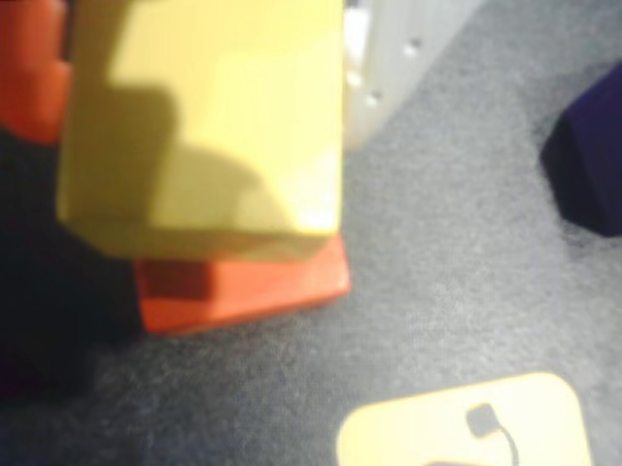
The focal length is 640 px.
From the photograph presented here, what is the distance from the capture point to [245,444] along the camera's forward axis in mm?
36

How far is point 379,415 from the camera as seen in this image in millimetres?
37

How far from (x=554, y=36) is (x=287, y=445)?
35 mm

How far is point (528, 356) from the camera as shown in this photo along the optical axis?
0.04 meters

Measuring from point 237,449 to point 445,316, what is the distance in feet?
0.05

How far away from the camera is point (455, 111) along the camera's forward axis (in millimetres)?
44

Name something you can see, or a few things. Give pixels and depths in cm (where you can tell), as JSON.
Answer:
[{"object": "pale-yellow cube", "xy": [224, 125]}, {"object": "yellow face sticker", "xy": [467, 421], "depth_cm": 3.7}, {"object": "orange cube", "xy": [243, 286], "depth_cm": 3.3}, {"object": "purple cube", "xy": [588, 164]}]

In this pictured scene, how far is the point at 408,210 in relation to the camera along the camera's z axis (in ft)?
0.14

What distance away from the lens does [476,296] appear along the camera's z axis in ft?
0.13

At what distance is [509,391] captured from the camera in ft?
0.12

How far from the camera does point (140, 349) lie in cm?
3.7

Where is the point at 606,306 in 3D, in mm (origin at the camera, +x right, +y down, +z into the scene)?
(18, 5, 40)

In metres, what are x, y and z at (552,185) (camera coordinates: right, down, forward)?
(0.015, -0.003, 0.043)
